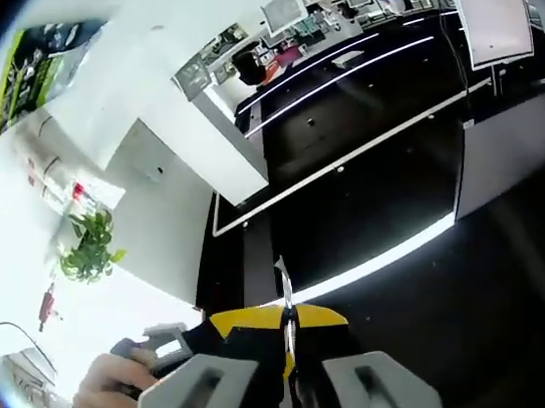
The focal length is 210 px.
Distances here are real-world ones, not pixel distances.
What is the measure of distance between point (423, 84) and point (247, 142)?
3.396 metres

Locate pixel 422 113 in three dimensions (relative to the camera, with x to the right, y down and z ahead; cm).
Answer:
(225.1, -141.3, 242.6)

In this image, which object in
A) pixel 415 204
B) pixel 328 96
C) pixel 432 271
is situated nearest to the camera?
pixel 432 271

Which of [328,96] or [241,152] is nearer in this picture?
[241,152]

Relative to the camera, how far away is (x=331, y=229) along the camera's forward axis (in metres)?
2.494

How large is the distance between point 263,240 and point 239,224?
583 millimetres

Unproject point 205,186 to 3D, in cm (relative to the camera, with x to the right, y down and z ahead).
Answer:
(-137.5, -35.0, 417.3)

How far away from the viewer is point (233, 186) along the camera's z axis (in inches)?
130.59

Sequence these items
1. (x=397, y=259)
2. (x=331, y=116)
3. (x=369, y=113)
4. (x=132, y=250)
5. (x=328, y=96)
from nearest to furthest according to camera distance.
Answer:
(x=397, y=259) → (x=132, y=250) → (x=369, y=113) → (x=331, y=116) → (x=328, y=96)

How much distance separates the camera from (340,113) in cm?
350.4

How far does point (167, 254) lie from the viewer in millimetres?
2684

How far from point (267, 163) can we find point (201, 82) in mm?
2173

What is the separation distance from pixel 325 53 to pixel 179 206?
17.746 ft

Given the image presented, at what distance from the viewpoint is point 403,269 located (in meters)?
1.796

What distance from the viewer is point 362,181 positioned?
8.357ft

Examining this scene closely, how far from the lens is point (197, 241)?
3.348 meters

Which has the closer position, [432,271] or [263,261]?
[432,271]

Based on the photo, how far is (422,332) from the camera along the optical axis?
1341 mm

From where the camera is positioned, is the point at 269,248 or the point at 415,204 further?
the point at 269,248

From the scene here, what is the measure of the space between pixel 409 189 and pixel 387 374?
2599 millimetres

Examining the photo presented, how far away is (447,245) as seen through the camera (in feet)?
5.201

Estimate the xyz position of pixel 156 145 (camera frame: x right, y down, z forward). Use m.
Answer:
(-2.079, -1.032, 3.260)

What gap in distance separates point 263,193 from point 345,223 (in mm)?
1535
